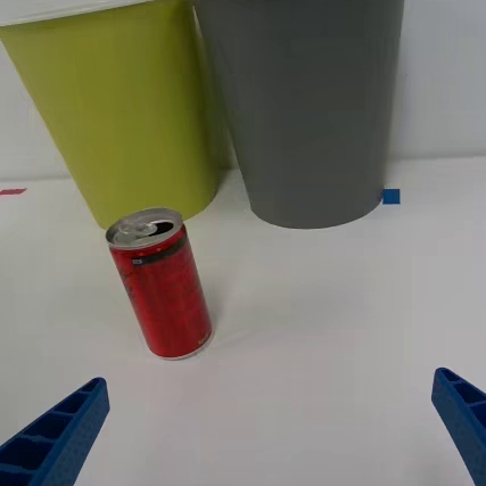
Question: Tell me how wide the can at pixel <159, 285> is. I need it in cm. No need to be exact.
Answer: 5 cm

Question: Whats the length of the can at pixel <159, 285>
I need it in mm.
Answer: 110 mm

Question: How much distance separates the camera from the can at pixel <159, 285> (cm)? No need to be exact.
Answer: 30 cm

